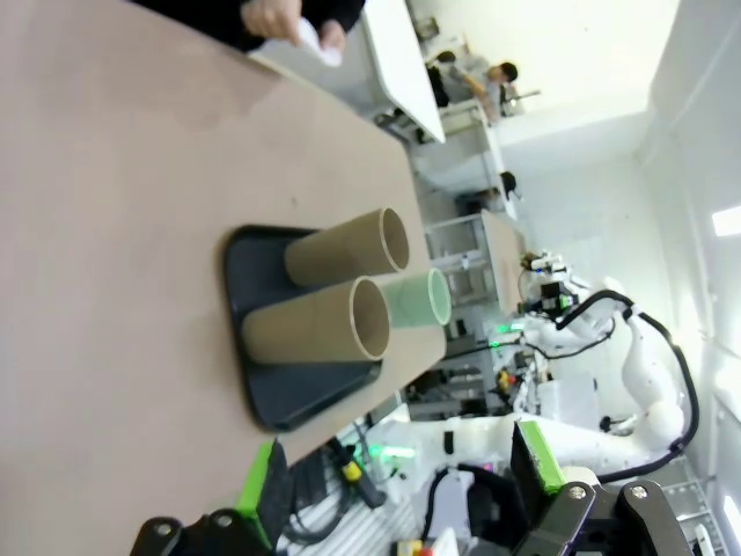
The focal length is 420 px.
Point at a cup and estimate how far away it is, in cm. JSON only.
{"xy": [418, 298], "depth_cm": 61.7}
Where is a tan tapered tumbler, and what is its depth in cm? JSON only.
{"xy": [366, 246], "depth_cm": 51.0}
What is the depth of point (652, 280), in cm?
418.2
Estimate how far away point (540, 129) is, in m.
3.375
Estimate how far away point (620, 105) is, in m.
3.019
